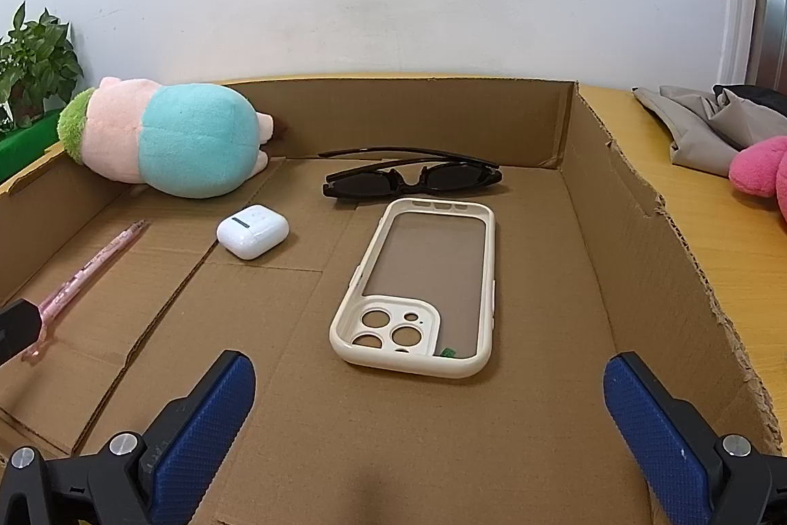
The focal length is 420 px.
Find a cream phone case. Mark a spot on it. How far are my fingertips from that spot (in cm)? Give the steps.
Where the fingertips would meet: pixel (432, 347), depth ≈ 12.9 cm
Cream phone case: pixel (422, 287), depth ≈ 21.7 cm
Ahead = object depth − fingertip depth = 21.7 − 12.9 = 8.8 cm
Right of the fingertips ≈ -0.5 cm
Down from the fingertips ≈ -0.8 cm
Straight-line distance = √(ahead² + right² + down²) = √(8.8² + (-0.5)² + (-0.8)²) = 8.9 cm
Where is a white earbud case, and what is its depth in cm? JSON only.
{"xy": [251, 231], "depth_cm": 23.5}
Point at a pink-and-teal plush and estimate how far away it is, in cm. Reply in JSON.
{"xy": [169, 146], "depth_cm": 26.6}
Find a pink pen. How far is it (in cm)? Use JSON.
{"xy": [87, 276], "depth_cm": 21.0}
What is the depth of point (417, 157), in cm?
33.3
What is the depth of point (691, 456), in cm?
6.1
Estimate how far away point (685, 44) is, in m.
0.701
